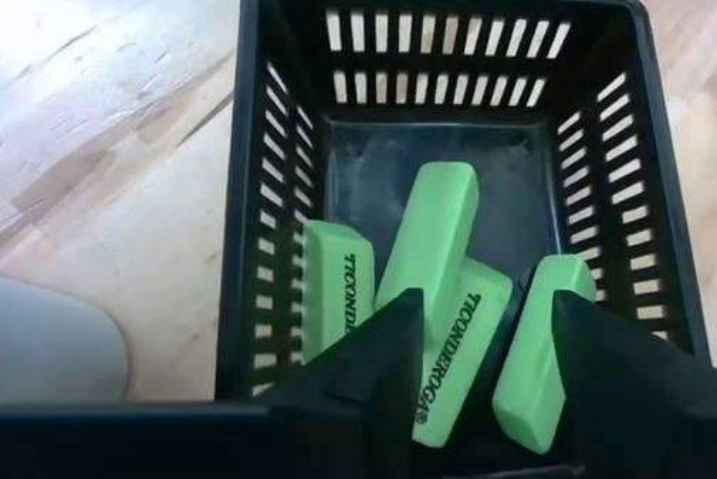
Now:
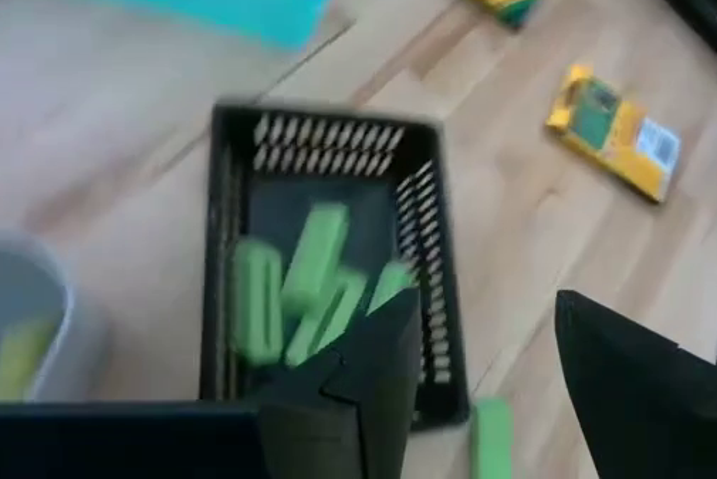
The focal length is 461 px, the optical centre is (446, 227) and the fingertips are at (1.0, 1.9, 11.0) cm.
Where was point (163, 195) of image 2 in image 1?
[198, 156]
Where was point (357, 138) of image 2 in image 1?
[492, 43]
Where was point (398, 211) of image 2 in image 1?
[560, 168]
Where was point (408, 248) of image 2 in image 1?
[581, 228]
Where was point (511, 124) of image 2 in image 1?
out of view
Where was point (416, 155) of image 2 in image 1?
[595, 67]
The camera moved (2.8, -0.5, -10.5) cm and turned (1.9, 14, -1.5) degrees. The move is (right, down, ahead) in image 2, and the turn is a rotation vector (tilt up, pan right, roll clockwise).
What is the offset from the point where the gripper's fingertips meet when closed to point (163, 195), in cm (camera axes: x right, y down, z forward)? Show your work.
Match in image 1: (198, 156)
Lens distortion: small
Corrected for the turn = (198, 156) rotated by (-1.9, -14, 1.5) degrees = (31, 150)
Shift in x = 31 - 163 = -132 px
Pixels from centre = 31 - 446 = -415 px
Depth = (focal length * move right - pixels from centre * move ahead) / shift = (461 * 2.8 - (-415) * (-10.5)) / (-132) = (1290.8 - 4357.5) / (-132) = -3066.7 / (-132) = 23.2 cm
Right of the camera ~ -14.4 cm
Down from the camera ~ -1.6 cm
From the fingertips = (right, down, depth) - fingertips = (-14.4, -1.6, 23.2) - (1.0, 1.9, 11.0) = (-15.4, -3.5, 12.2) cm
Is that point where the fingertips would close? no
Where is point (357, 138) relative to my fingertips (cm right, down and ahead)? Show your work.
Match in image 1: (492, 43)
Lens distortion: small
Corrected for the turn = (492, 43) rotated by (-1.9, -14, 1.5) degrees = (383, 60)
Shift in y = 60 - 138 = -78 px
Pixels from centre = 60 - 227 = -167 px
Depth = (focal length * move down - pixels from centre * move ahead) / shift = (461 * (-0.5) - (-167) * (-10.5)) / (-78) = (-230.5 - 1753.5) / (-78) = -1984 / (-78) = 25.4 cm
Right of the camera = (x - centre x) * depth / focal length = (357 - 446) * 25.4 / 461 = -4.9 cm
Down from the camera = (y - centre y) * depth / focal length = (138 - 227) * 25.4 / 461 = -4.9 cm
From the fingertips = (right, down, depth) - fingertips = (-4.9, -4.9, 25.4) - (1.0, 1.9, 11.0) = (-5.9, -6.8, 14.4) cm
Is that point where the fingertips would close? no
